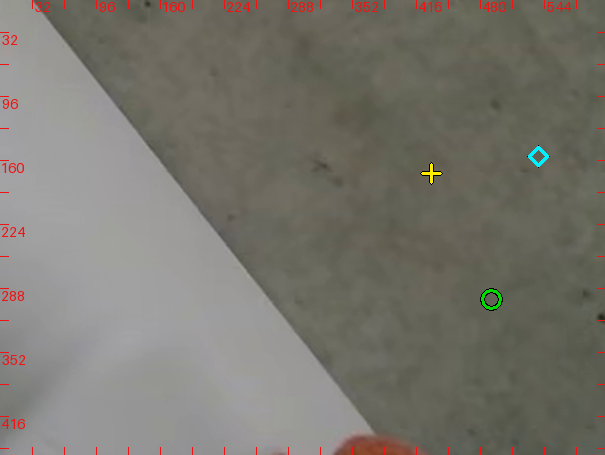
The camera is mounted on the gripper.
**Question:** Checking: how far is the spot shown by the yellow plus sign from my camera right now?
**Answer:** 26.2 inches

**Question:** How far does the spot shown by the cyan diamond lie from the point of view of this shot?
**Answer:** 25.8 inches

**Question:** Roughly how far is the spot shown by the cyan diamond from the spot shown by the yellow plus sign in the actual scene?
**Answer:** 3.2 inches

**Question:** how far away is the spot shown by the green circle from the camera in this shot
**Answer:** 27.0 inches

